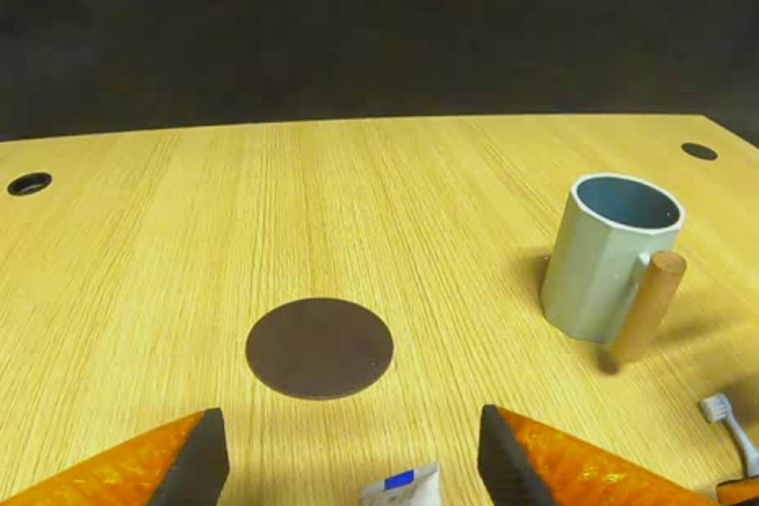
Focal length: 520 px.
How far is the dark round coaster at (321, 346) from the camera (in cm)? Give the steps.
Physical size ≈ 8.3 cm
Edge pixels: (246, 349), (393, 349)
Size in the image = 393 − 246 = 147 px
Depth = focal length × physical size / size in the image = 520 × 8.3 / 147 = 29.4 cm
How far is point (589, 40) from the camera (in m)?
0.576
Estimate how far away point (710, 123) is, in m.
0.622
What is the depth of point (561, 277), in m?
0.284
